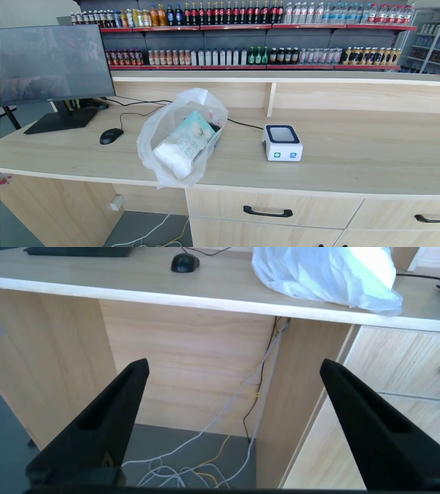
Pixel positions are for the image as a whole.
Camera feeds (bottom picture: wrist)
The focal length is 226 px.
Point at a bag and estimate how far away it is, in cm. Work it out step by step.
Position in the image: (330, 275)
Endpoints: (261, 281), (394, 281)
Span in the image = 394 - 261 = 133 px
True span: about 19.9 cm
Depth = focal length * true span / span in the image = 226 * 19.9 / 133 = 33.8 cm
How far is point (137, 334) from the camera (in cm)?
92.5
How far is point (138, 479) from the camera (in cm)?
104.6
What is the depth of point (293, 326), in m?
0.688
